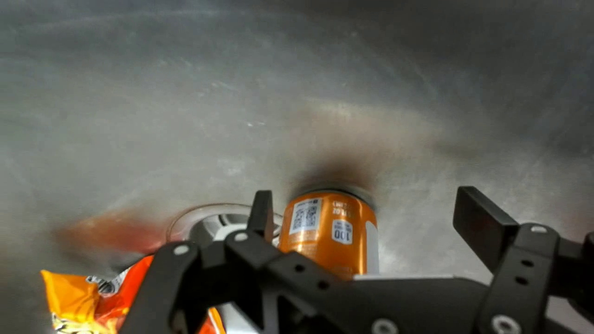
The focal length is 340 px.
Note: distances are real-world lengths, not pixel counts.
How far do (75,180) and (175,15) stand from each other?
0.131 meters

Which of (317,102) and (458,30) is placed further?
(317,102)

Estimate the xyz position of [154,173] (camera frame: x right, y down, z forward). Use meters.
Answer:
(-0.085, 0.006, 0.197)

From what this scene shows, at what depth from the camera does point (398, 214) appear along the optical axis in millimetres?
205

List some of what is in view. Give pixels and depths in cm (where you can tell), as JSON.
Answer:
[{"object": "drain", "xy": [203, 227]}, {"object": "orange can", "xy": [332, 232], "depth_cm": 17.2}]

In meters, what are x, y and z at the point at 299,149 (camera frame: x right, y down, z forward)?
(0.000, -0.007, 0.177)

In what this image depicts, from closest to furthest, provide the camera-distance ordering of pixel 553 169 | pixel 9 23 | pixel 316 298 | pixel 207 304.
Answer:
pixel 316 298
pixel 207 304
pixel 9 23
pixel 553 169

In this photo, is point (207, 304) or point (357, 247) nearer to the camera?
point (207, 304)

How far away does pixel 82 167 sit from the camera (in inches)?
7.67

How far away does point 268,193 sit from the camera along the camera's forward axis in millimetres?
153

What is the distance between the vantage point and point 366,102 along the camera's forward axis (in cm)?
15.3

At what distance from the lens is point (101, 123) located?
0.172m

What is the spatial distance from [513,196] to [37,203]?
0.283m

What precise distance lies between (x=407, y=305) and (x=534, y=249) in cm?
4.5

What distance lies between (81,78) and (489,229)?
18.5 centimetres

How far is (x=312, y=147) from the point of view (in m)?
0.176

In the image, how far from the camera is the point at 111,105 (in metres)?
0.164

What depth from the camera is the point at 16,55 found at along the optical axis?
146 millimetres
